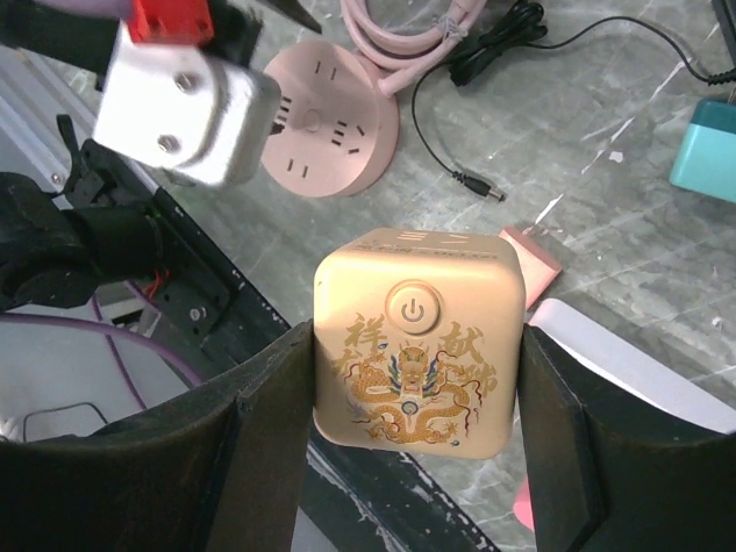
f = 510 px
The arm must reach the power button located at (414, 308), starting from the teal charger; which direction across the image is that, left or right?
left
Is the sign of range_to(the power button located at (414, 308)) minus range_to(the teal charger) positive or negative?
negative
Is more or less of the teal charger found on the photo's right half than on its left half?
more
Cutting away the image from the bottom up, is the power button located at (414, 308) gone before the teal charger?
yes
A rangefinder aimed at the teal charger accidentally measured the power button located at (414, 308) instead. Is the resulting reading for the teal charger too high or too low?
too low
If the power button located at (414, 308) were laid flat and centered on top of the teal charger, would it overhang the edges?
no
